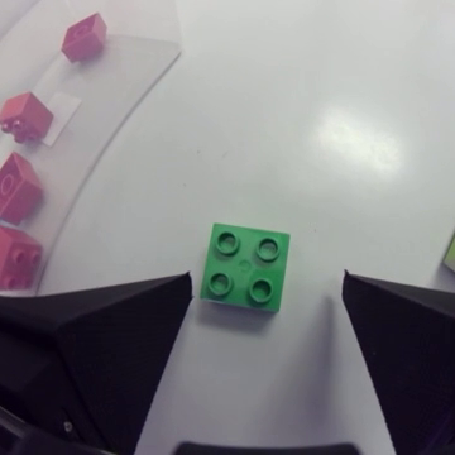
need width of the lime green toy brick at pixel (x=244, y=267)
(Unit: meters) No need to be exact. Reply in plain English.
From the image, the width of the lime green toy brick at pixel (x=244, y=267) is estimated at 0.03m.

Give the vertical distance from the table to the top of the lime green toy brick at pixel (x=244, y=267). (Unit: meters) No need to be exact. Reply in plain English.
The top of the lime green toy brick at pixel (x=244, y=267) is 0.02m above the table.

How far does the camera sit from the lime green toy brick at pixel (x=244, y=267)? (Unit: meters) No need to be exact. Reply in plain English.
By my estimate, the lime green toy brick at pixel (x=244, y=267) is 0.11m from the camera.

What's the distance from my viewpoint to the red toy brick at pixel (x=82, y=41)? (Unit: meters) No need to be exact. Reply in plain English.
The red toy brick at pixel (x=82, y=41) lies at roughly 0.09m from the camera.

